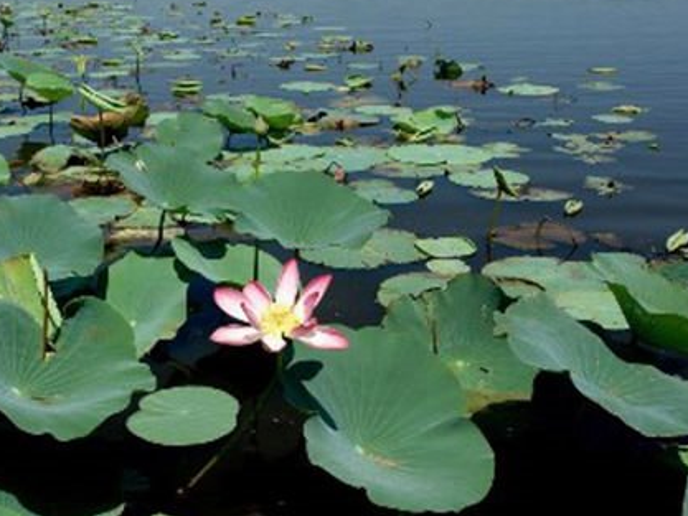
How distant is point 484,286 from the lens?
2388 mm

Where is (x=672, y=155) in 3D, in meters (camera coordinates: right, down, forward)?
(1.87, -0.58, 5.18)

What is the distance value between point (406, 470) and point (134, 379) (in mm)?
622

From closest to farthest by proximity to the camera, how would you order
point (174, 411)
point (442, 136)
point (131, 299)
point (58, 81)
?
point (174, 411) < point (131, 299) < point (58, 81) < point (442, 136)

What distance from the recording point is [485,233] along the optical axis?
3.83m

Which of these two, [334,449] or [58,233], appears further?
[58,233]

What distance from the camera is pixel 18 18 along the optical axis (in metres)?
11.2

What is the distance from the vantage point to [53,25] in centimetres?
1069

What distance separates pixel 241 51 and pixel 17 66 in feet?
15.0

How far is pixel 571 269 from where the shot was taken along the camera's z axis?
10.3 ft

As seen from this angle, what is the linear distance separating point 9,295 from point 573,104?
17.3 feet

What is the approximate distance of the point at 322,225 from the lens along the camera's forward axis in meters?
2.49

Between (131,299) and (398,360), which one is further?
(131,299)

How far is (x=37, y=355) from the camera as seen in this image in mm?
1668

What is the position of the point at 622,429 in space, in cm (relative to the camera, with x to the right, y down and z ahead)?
(77, 49, 243)

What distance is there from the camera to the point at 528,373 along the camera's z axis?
90.9 inches

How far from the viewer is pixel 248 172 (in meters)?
4.05

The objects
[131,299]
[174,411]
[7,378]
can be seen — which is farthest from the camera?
[131,299]

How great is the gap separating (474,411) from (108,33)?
9072mm

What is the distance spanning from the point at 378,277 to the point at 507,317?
1217 mm

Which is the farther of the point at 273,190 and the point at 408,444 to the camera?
the point at 273,190

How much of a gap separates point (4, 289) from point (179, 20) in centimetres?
1037

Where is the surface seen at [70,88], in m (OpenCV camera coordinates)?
(-1.53, -0.95, 4.43)
